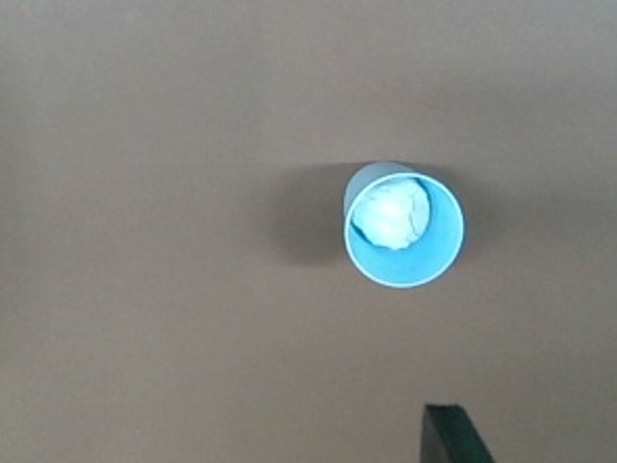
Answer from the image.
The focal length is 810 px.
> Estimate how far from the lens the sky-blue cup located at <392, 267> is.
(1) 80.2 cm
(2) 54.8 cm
2
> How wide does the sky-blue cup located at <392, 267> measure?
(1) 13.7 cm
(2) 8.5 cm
2
